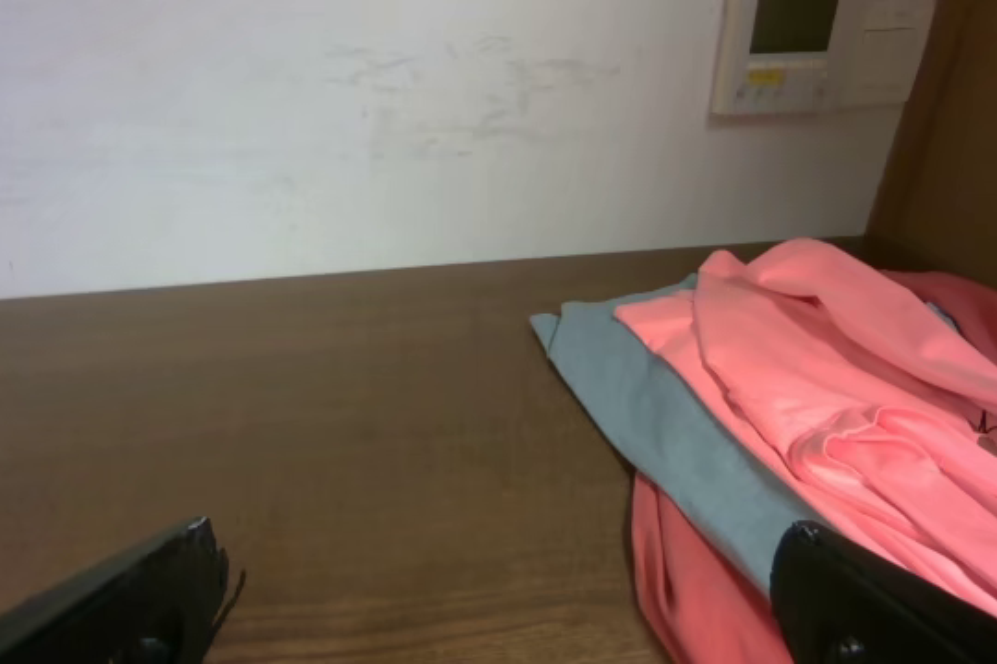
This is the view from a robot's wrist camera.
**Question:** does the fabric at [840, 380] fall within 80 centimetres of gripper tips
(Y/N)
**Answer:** Y

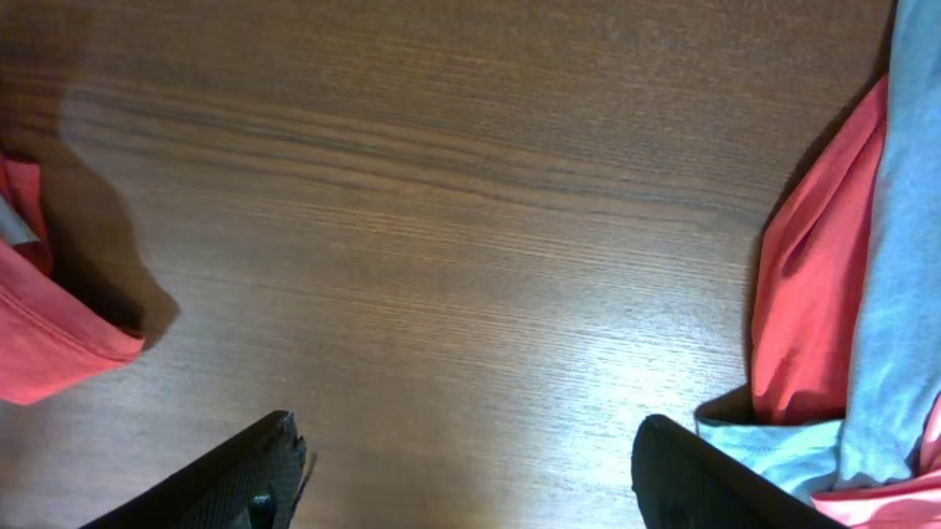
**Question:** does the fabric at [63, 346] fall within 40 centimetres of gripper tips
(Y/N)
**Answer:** Y

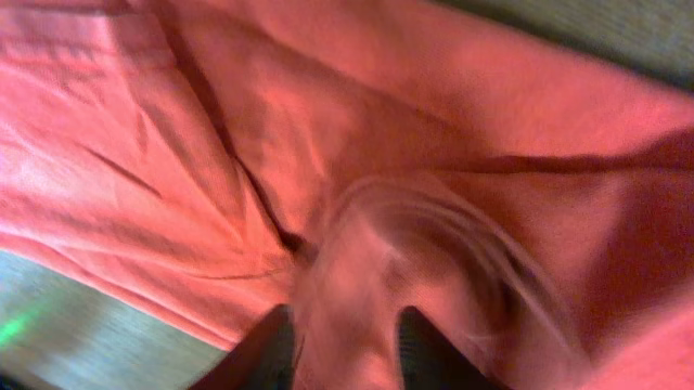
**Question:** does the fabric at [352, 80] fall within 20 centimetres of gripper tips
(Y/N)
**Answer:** Y

